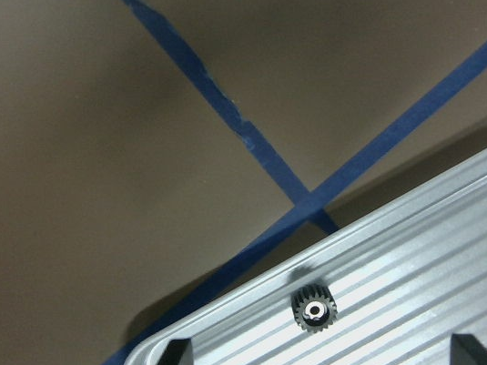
- Before I do anything, I need to know how wide the small dark toothed bearing gear is. In centimetres, please. Round it.
= 2
- Camera-to-small dark toothed bearing gear range (centimetres)? Round it.
= 21
